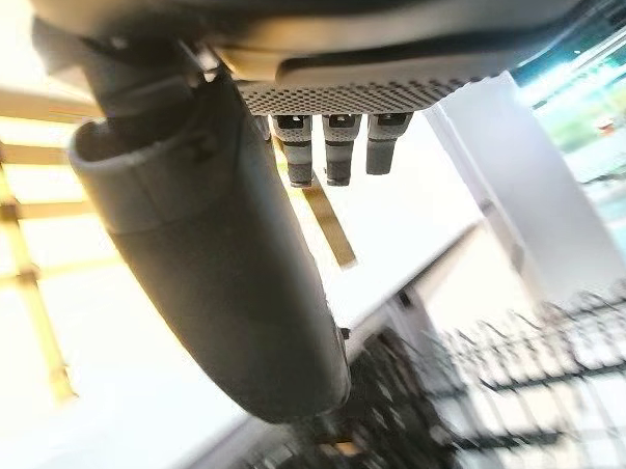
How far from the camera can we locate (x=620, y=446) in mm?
375

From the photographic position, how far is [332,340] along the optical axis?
8.2cm

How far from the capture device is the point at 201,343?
67 mm

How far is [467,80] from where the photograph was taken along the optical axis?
0.215ft

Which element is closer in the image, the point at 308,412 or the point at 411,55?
the point at 411,55

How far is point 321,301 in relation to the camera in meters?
0.076

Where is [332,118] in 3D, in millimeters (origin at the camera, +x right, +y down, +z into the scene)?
(8, -44, 120)

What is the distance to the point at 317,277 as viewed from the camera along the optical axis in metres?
0.075

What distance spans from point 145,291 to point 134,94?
36 mm

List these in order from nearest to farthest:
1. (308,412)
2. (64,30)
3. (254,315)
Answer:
(64,30)
(254,315)
(308,412)

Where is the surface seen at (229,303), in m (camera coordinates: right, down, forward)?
(-0.016, 0.014, 0.061)

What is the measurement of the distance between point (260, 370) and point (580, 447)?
548 millimetres

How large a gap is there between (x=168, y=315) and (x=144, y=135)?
0.116 feet

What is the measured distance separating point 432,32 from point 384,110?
0.144 ft

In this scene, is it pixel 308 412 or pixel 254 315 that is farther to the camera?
pixel 308 412

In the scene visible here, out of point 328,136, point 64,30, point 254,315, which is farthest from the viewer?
point 328,136

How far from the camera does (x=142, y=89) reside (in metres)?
0.046

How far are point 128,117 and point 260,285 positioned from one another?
0.116 feet

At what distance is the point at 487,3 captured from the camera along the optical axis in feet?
0.142

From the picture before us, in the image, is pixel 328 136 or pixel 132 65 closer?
pixel 132 65

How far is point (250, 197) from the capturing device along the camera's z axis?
0.055 m

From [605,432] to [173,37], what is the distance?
0.589 metres

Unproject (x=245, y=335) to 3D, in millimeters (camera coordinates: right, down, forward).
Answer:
(-15, 22, 67)
